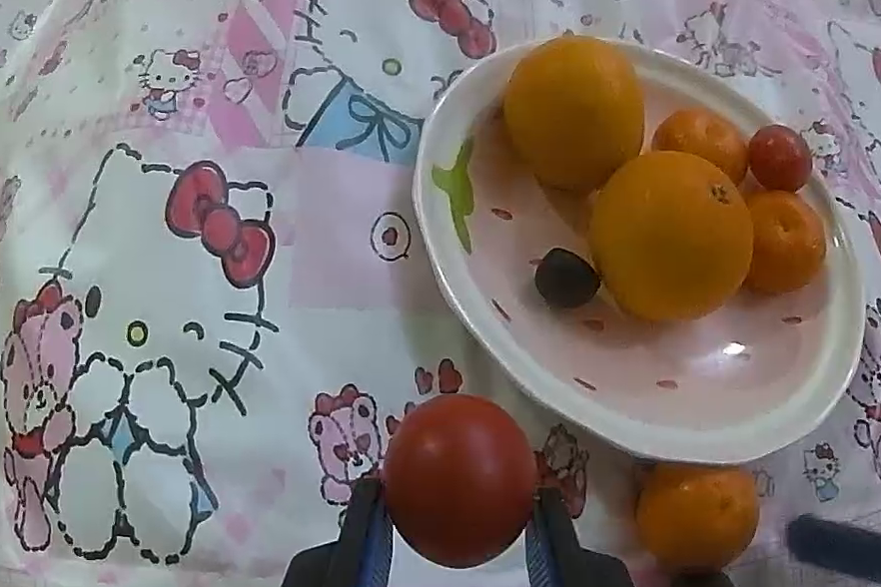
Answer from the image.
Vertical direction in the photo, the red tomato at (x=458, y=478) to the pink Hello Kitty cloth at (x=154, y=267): up.
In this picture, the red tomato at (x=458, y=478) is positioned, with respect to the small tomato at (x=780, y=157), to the left.
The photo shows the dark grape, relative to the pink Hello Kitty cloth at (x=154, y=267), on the right.
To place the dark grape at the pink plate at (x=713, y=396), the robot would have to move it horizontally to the right in the image.
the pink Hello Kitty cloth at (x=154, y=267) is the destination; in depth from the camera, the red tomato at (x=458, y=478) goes farther
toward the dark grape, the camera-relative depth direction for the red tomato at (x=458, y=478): farther
